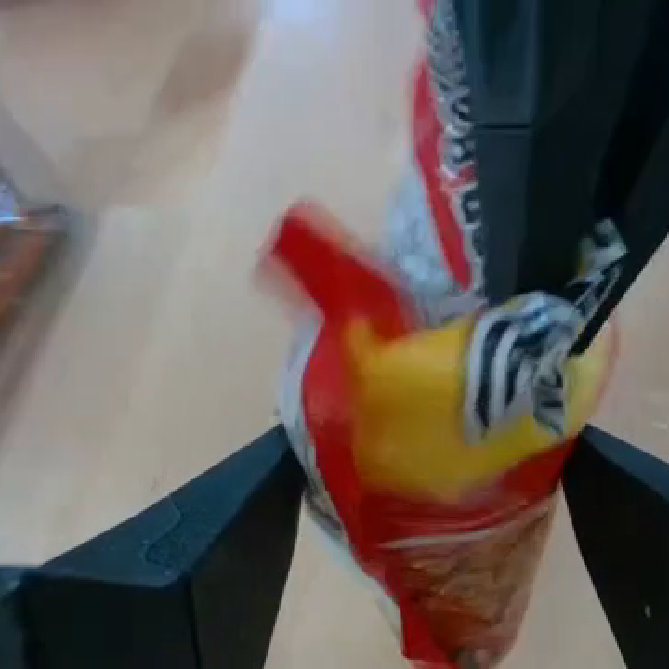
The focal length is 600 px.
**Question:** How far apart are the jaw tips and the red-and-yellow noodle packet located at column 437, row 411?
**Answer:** Approx. 3 centimetres.

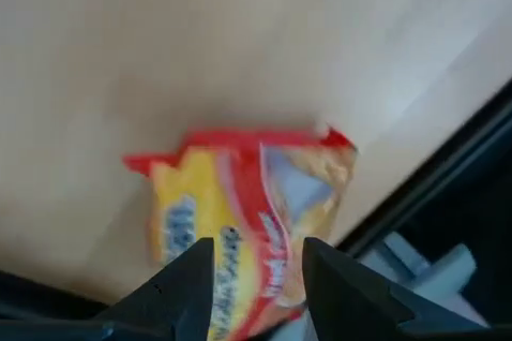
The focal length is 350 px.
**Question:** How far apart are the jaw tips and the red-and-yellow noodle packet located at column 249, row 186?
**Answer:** Approx. 5 centimetres.

